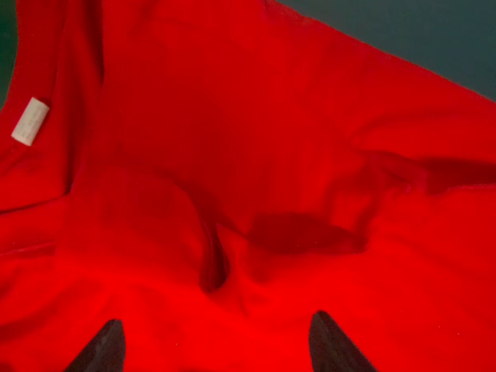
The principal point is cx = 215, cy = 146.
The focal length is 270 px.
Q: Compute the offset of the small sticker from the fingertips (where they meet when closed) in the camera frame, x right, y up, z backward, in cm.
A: -10.9, 7.6, -7.3
